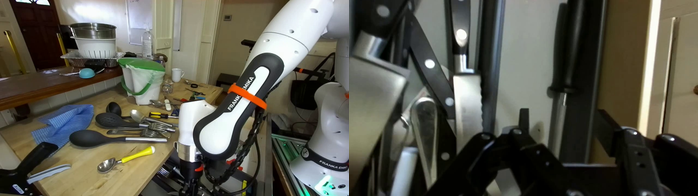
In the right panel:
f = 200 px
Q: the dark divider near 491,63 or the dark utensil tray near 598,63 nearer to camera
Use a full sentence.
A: Comparing the dark divider near 491,63 with the dark utensil tray near 598,63, the nearer to the camera is the dark divider.
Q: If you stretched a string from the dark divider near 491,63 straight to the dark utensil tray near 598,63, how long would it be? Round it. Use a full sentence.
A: The dark divider near 491,63 and the dark utensil tray near 598,63 sit about 12 centimeters from each other.
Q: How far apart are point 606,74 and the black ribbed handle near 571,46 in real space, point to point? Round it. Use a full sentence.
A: The actual distance between point 606,74 and the black ribbed handle near 571,46 is close to 5 centimeters.
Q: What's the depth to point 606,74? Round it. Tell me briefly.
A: Point 606,74 sits 22 centimeters from the camera.
